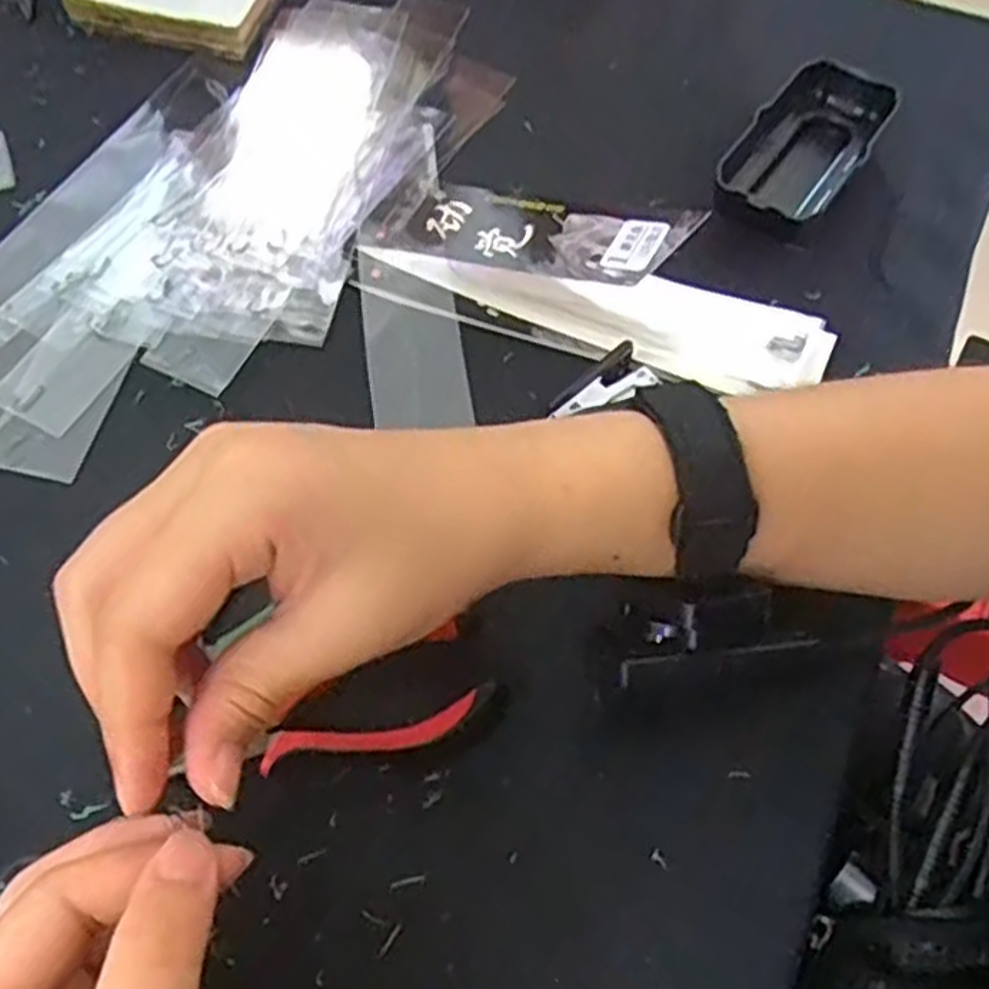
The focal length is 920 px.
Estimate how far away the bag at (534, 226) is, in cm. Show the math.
Endpoints: (373, 215), (676, 250)
Actual size: about 13.2 cm
Size in the image = sqrt((676 - 373)^2 + (250 - 215)^2) = 305 px
Depth = focal length * actual size / size in the image = 920 * 13.2 / 305 = 39.8 cm
